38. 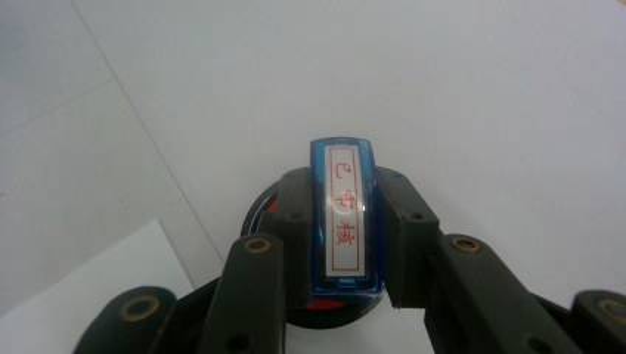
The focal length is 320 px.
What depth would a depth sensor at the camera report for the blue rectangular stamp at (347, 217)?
9.0 cm
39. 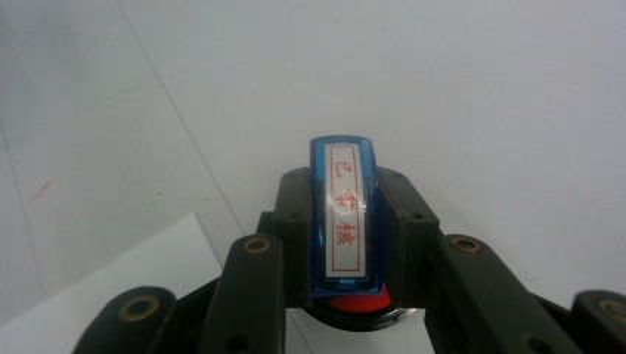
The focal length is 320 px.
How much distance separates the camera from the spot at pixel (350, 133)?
17.6 cm
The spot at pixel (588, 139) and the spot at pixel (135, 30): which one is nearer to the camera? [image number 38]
the spot at pixel (588, 139)
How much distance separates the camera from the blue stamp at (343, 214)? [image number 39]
9.0 cm
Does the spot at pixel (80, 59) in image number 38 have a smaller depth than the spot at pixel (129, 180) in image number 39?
no
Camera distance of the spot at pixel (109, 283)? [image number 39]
14.7 cm
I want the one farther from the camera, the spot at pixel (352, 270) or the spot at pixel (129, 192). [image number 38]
the spot at pixel (129, 192)
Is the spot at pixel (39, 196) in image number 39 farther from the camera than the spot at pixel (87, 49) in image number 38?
no
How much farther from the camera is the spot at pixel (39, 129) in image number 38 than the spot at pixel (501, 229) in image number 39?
2.8 cm
